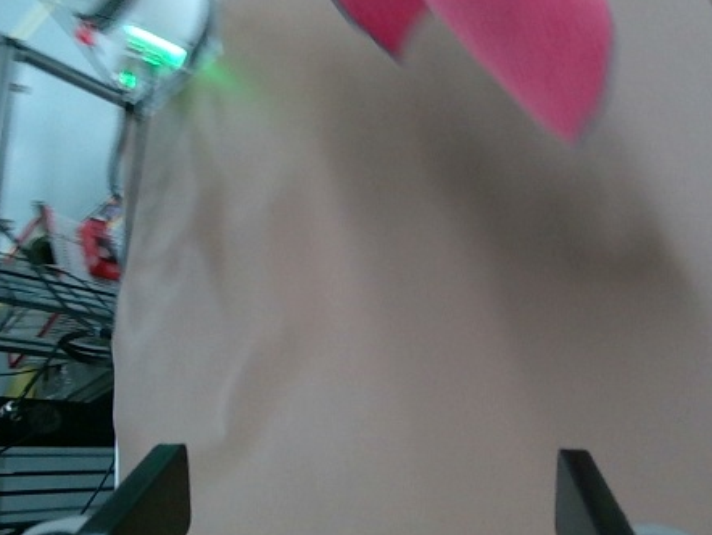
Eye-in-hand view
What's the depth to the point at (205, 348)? The depth of the point at (205, 348) is 798 millimeters.
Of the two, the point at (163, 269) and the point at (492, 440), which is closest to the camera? Between the point at (163, 269) and the point at (492, 440), the one that comes first in depth is the point at (492, 440).
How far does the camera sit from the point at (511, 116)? The point at (511, 116) is at a depth of 573 millimeters.
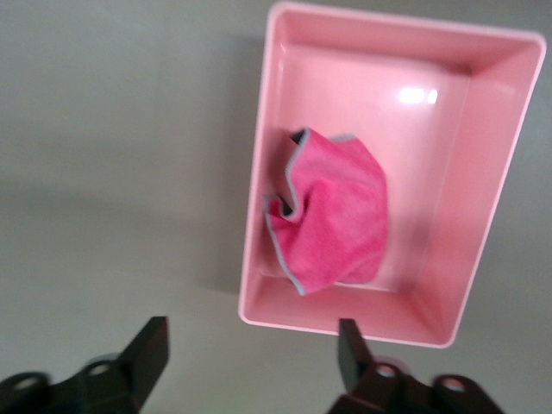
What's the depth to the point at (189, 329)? The depth of the point at (189, 329) is 494 millimeters.
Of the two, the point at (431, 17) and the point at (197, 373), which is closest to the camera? Between the point at (431, 17) and the point at (197, 373), the one that comes first in depth is the point at (431, 17).
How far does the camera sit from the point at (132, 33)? The point at (132, 33) is at a depth of 387 millimeters.
